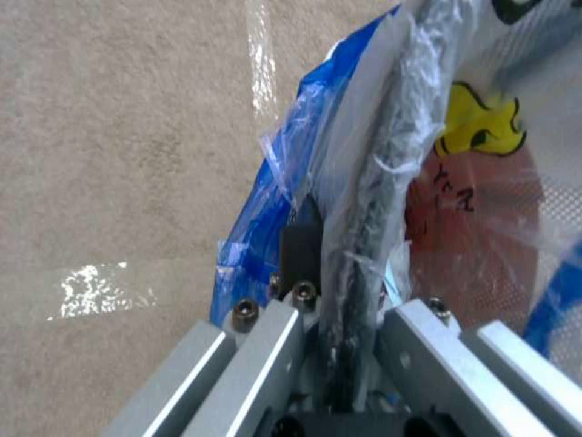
From the camera's point of view, which is nearer: the spot at (x=313, y=147) or the spot at (x=176, y=107)?
That would be the spot at (x=313, y=147).
From the camera's point of view, which is nearer: the spot at (x=128, y=20) or the spot at (x=311, y=192)?
That would be the spot at (x=311, y=192).
From the camera's point of view, which is nearer: the spot at (x=150, y=229) or the spot at (x=174, y=403)?
That would be the spot at (x=174, y=403).
please estimate depth for the spot at (x=42, y=378)
Close to 30.4 cm.
How far are the spot at (x=313, y=147) and the spot at (x=174, y=403) from each other?
About 10.4 cm, straight-line.
